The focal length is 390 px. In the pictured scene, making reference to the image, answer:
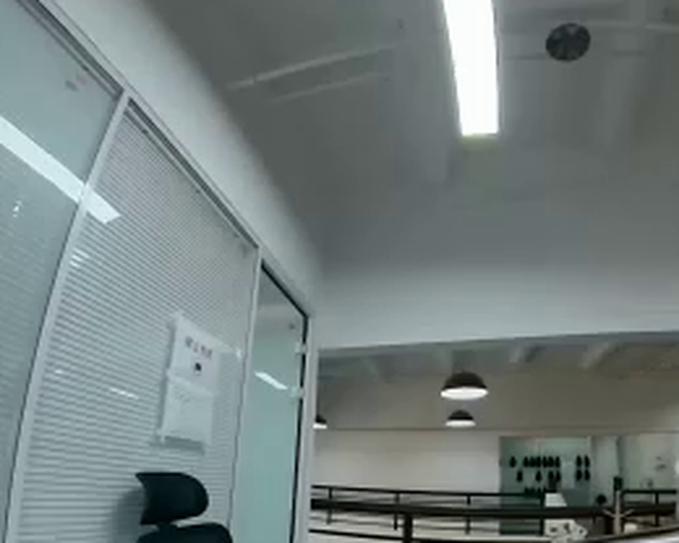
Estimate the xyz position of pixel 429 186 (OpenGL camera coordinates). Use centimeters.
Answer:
(75.8, 72.8, -342.6)

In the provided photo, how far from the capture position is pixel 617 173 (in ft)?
9.970

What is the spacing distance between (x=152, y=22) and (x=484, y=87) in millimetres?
1606

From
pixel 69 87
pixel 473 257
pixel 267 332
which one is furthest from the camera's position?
pixel 473 257

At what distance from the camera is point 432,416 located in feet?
16.628

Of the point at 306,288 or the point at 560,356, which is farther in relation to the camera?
the point at 560,356

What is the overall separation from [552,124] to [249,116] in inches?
82.46

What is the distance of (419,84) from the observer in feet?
8.665

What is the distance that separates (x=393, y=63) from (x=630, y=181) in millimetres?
2090

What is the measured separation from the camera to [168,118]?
1.555 metres

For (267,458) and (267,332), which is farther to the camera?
(267,332)

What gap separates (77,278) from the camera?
0.998m

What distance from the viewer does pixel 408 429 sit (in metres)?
5.195

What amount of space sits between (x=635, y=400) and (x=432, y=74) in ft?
17.316

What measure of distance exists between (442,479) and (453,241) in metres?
3.424

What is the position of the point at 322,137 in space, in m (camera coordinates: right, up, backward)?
(-0.116, 1.017, -3.029)

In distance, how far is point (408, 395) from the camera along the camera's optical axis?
17.349 ft

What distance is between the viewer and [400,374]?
5.378 meters

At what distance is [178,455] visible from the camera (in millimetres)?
1278

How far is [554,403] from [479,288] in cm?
350.5

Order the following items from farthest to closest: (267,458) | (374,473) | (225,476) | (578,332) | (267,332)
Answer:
(374,473)
(578,332)
(267,332)
(267,458)
(225,476)

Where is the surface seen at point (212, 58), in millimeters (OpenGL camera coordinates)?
(-619, 1132, -1970)

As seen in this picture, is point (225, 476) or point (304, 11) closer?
point (225, 476)
